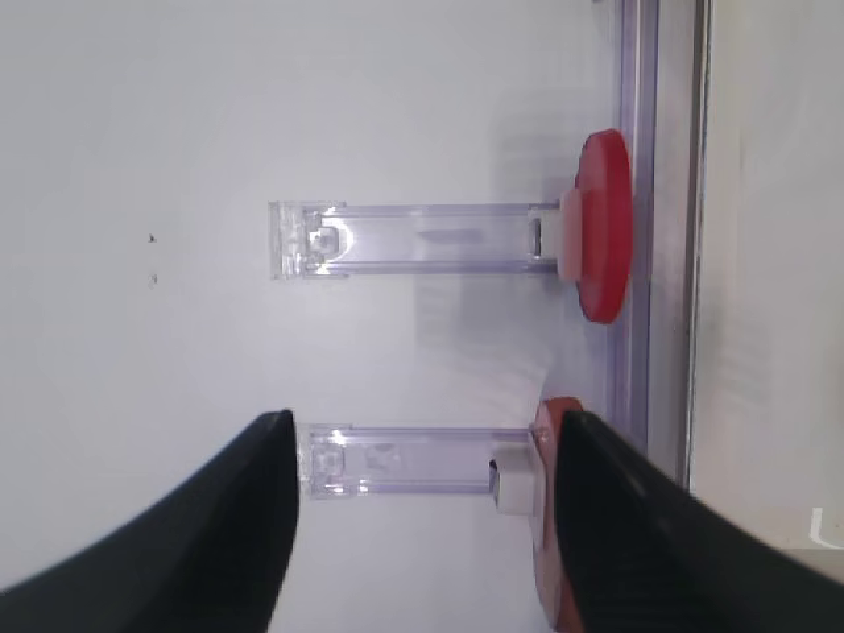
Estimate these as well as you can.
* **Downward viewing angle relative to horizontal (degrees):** 81
